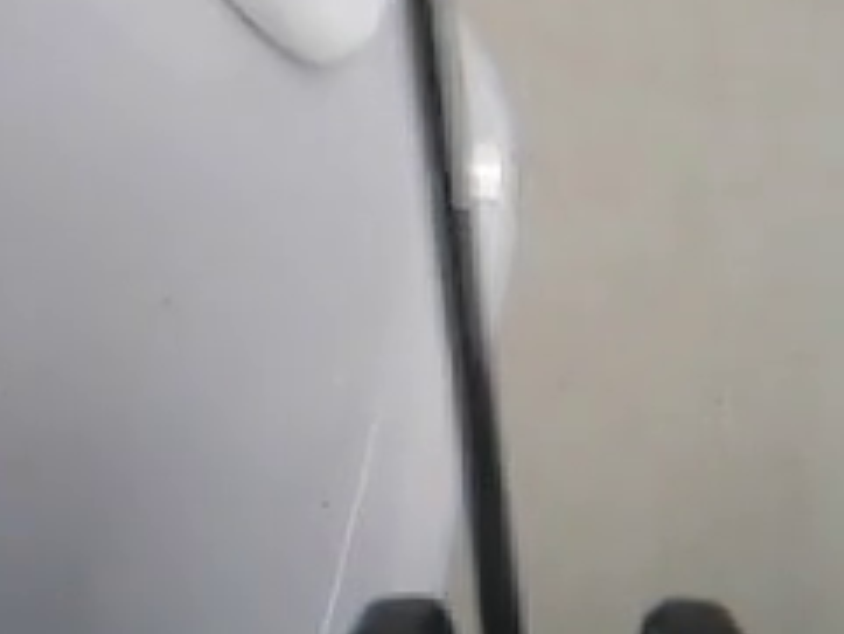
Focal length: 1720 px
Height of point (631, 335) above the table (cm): 0
